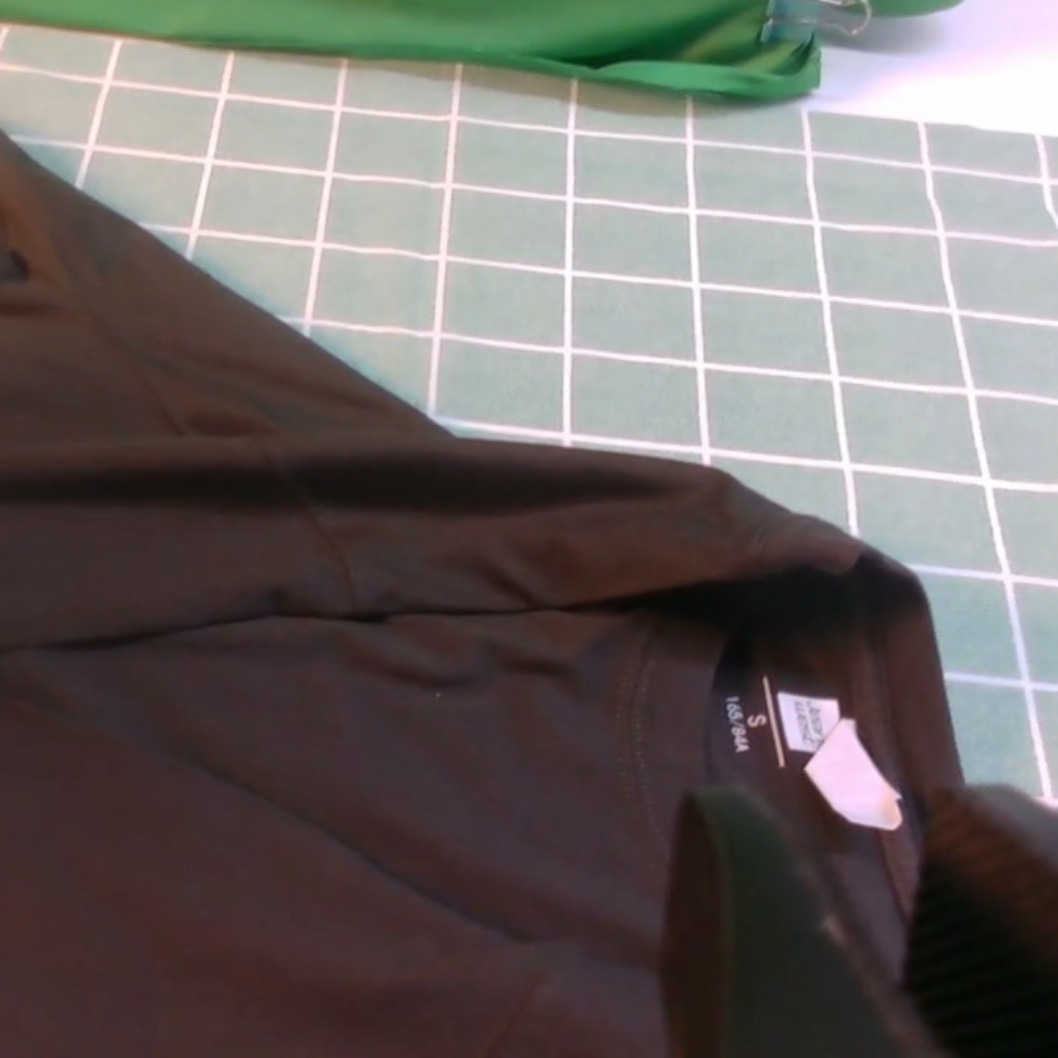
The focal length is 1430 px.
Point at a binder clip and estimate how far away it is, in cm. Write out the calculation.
Pixel: (818, 2)
Endpoints: (767, 6), (868, 3)
Size in pixels = √((868 - 767)² + (6 - 3)²) = 101 px
Physical size ≈ 4.2 cm
Distance = focal length · physical size / size in pixels = 1430 · 4.2 / 101 = 59.5 cm
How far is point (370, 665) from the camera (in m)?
0.44
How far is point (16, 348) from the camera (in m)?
0.51
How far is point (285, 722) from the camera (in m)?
0.43
